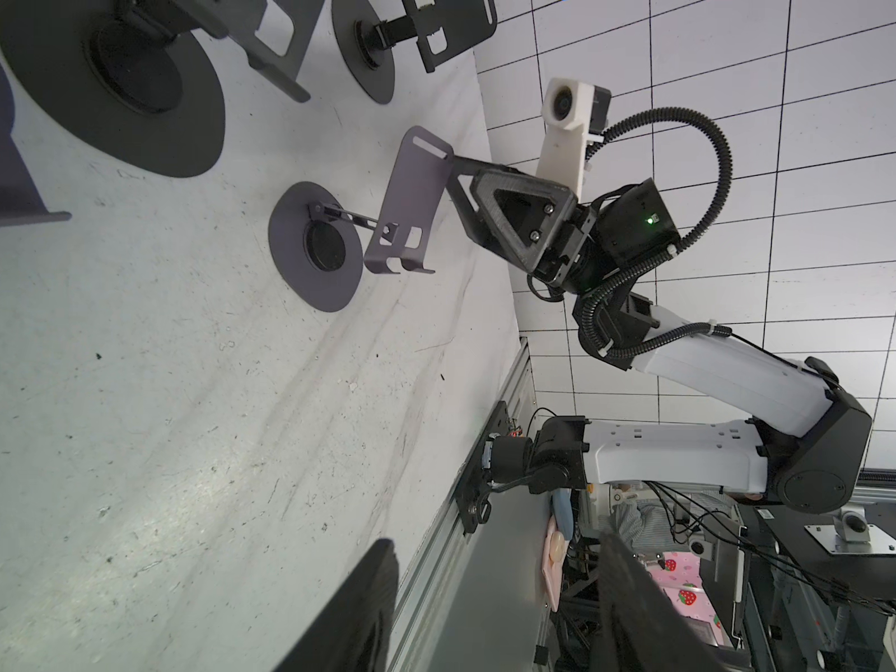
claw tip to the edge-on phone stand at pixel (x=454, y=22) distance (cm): 38
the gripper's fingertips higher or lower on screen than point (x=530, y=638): higher
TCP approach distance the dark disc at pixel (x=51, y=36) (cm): 12
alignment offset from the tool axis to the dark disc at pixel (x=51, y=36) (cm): left: 17, then up: 12
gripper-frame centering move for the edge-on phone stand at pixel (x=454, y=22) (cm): left: 2, then up: 17
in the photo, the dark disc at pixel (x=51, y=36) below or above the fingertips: above
